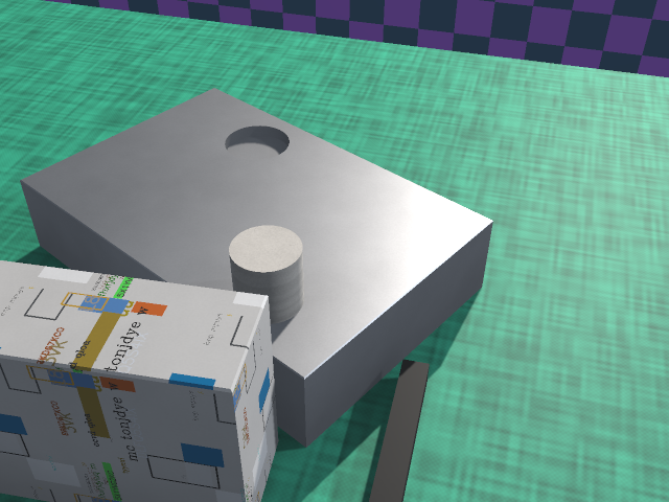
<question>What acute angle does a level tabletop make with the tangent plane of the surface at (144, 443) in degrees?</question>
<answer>90</answer>
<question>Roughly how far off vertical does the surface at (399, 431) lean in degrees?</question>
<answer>90</answer>
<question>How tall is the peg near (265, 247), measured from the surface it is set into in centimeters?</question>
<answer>2.8</answer>
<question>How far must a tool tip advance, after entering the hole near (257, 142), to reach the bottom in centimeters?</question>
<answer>0.7</answer>
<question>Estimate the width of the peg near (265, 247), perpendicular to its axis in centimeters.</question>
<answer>2.9</answer>
